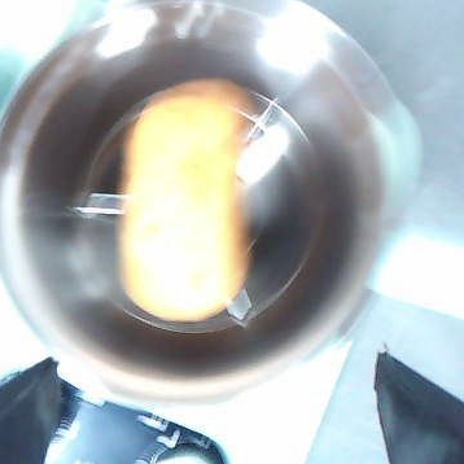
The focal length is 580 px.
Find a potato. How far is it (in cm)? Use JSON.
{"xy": [184, 243], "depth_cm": 22.9}
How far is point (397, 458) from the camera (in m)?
0.110
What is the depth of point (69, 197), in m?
0.251
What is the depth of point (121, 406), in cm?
30.0
